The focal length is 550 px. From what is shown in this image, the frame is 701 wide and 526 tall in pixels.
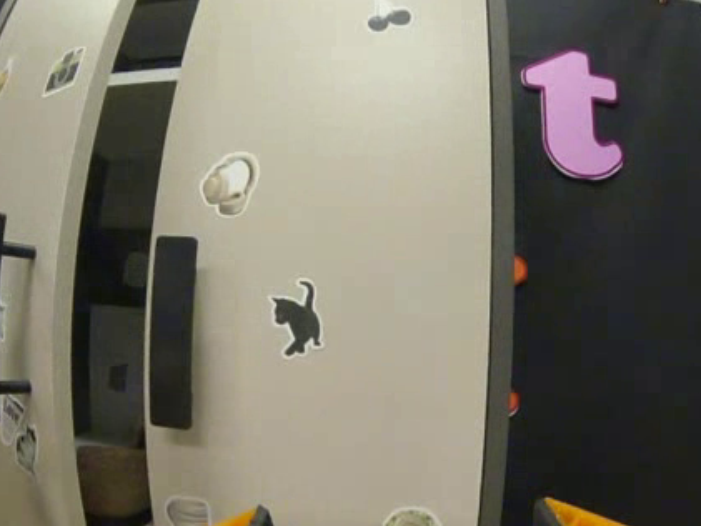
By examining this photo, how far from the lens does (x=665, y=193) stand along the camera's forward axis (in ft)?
2.623

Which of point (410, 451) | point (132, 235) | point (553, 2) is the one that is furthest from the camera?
point (553, 2)

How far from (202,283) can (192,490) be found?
0.179 metres

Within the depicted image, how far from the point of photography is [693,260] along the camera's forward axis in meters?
0.770

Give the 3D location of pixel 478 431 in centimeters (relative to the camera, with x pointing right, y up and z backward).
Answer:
(8.8, -13.5, -34.8)

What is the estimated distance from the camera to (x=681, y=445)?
2.352 feet

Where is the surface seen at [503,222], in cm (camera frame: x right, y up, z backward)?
(10.8, 3.3, -36.4)

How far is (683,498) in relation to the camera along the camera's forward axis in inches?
27.38

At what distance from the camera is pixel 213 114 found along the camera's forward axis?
39.6cm

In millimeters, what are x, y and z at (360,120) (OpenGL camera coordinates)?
(6, 120, -384)

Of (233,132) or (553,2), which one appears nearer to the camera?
(233,132)

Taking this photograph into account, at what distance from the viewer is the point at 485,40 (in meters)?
0.385

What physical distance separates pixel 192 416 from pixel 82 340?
1.513ft

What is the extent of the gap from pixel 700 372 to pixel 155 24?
1015mm

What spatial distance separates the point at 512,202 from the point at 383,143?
105 mm

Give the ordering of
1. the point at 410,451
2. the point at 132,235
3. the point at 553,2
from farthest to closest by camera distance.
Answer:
the point at 553,2 → the point at 132,235 → the point at 410,451

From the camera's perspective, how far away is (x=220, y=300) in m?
0.374

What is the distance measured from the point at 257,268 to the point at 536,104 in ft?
2.312

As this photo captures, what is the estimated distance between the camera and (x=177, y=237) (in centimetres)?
35.4

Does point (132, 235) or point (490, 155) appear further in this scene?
point (132, 235)

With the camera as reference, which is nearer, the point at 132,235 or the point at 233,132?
the point at 233,132

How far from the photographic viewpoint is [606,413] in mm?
760

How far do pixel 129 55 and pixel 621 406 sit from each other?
986mm
